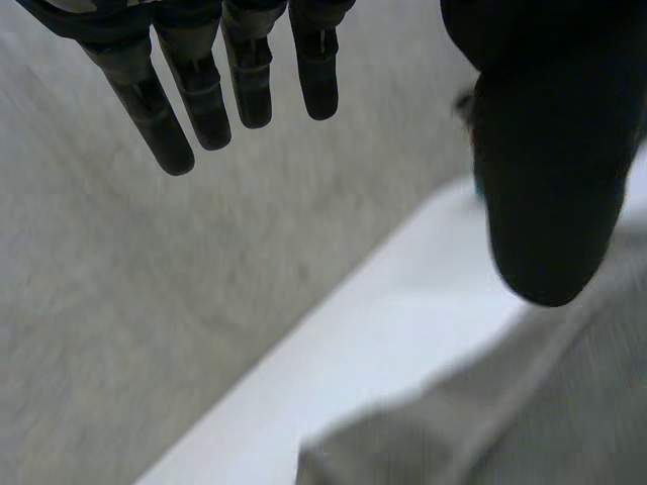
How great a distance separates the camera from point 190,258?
654 mm

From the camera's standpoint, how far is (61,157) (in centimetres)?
57.8

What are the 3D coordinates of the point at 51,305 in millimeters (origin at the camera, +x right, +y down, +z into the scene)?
(-379, 83, 546)

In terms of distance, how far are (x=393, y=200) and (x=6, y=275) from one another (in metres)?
0.711

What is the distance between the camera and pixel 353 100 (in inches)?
34.86

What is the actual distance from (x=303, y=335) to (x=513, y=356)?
392 mm

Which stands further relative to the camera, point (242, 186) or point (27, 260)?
point (242, 186)

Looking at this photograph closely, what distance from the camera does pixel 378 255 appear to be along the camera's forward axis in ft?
2.697

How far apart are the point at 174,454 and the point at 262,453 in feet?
0.698

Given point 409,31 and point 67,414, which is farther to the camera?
point 409,31

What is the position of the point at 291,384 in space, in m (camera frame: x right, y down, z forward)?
(-0.045, 0.189, 0.541)

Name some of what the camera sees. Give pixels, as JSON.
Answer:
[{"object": "towel", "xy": [505, 424]}]

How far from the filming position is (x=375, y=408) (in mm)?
385

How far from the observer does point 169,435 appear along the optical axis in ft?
1.965

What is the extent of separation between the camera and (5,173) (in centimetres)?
54.1

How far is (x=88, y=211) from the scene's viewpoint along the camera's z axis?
1.923ft

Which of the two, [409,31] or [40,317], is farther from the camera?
[409,31]

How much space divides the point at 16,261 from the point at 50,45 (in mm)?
326
